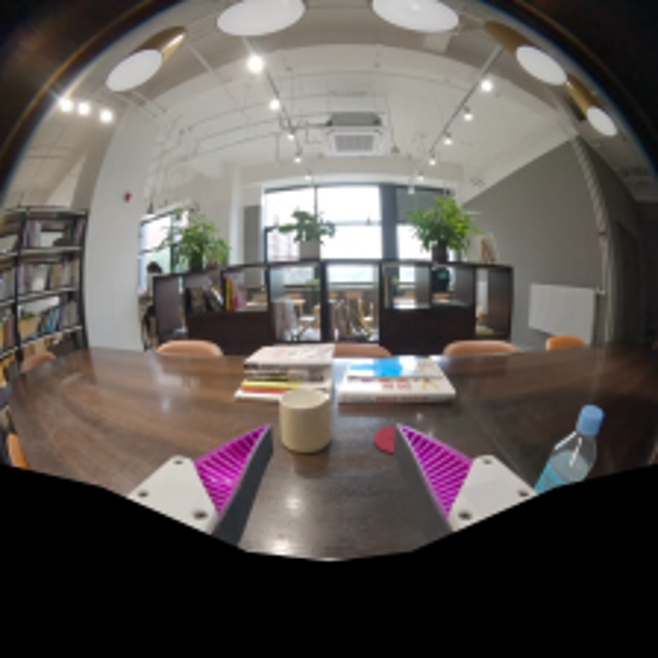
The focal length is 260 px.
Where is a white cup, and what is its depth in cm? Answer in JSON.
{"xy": [304, 415], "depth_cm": 38.4}
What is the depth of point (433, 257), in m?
1.789
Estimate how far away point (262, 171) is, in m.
5.502
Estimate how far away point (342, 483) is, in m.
0.322
